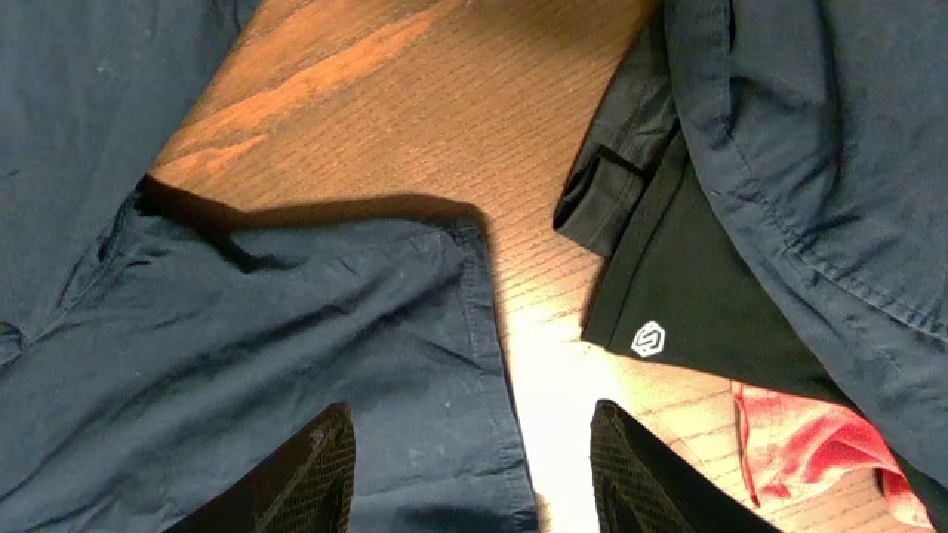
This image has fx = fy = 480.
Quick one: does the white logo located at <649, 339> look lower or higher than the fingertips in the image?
higher

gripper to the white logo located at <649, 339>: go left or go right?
right

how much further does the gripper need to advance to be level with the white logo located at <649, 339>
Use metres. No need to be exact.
0.14

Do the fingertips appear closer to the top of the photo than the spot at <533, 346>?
no

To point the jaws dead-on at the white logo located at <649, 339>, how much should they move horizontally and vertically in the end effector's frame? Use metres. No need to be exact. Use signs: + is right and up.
0.09, -0.07

